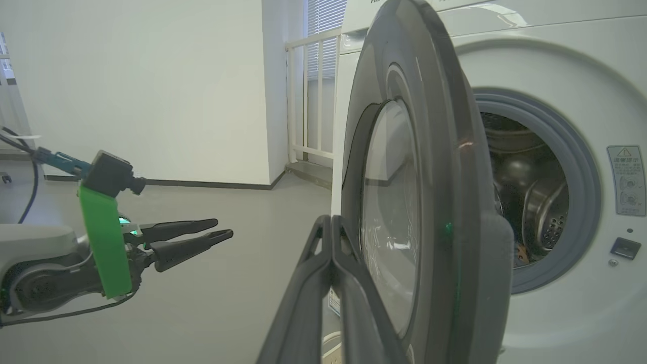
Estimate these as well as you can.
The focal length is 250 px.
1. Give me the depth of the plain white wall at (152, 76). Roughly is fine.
1.5 m
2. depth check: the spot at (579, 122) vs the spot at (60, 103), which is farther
The spot at (60, 103)
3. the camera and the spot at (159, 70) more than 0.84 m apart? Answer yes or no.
Yes
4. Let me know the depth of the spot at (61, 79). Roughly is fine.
1.5 m
